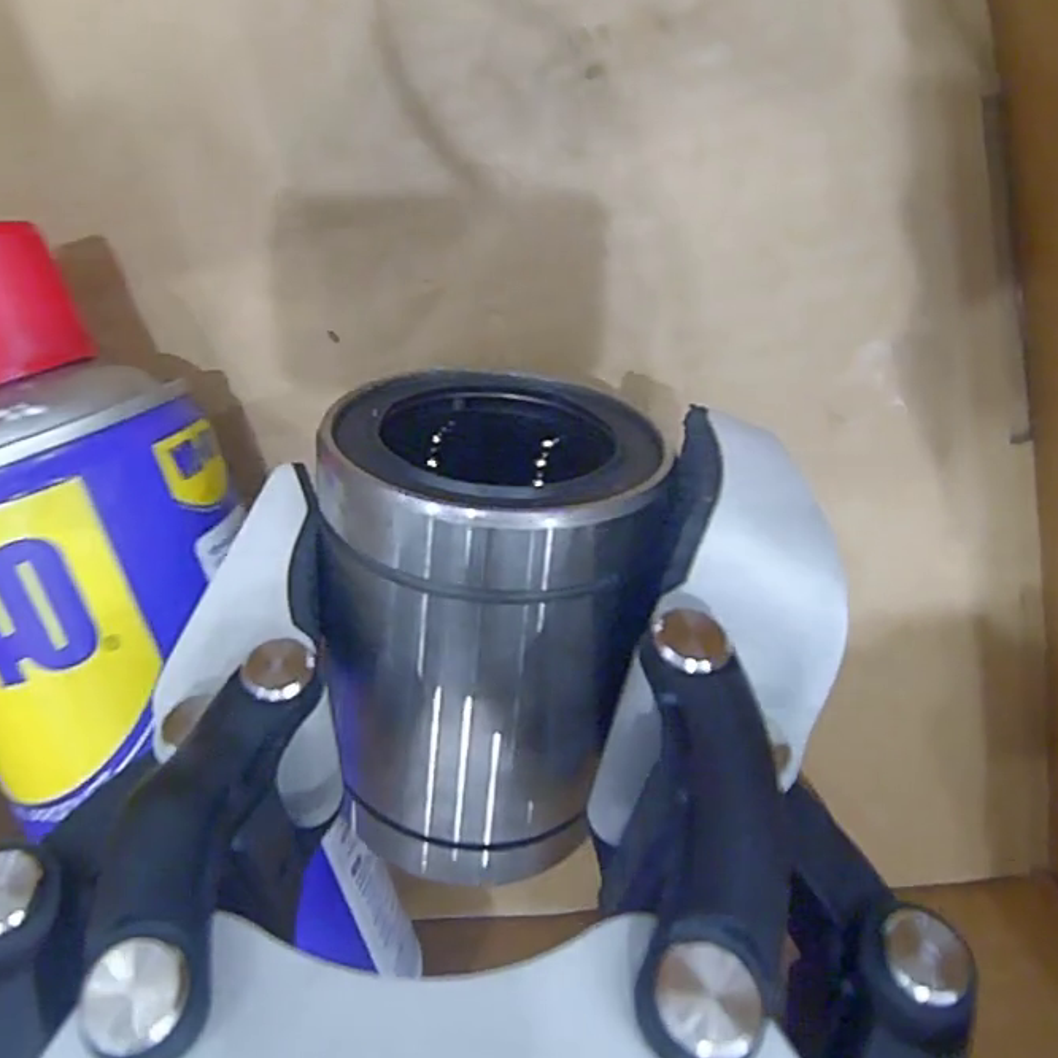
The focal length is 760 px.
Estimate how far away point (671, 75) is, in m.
0.133
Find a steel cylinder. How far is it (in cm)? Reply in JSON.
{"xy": [467, 653], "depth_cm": 10.1}
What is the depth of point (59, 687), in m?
0.128
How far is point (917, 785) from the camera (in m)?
0.171
